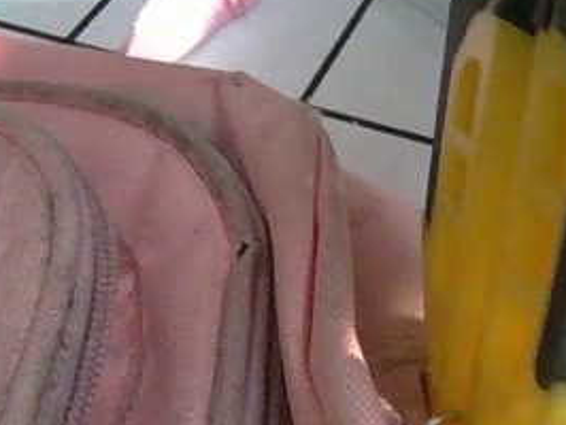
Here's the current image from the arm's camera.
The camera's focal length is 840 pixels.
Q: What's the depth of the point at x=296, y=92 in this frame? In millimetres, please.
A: 326 mm
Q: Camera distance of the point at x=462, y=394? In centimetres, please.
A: 11.0 cm
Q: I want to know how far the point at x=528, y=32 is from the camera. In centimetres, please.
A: 10.5 cm
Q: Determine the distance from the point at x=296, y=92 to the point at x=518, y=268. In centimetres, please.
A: 24.2 cm
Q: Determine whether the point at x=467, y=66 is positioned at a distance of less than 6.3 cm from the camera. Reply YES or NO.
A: NO
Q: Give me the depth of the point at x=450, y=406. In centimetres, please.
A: 11.2 cm
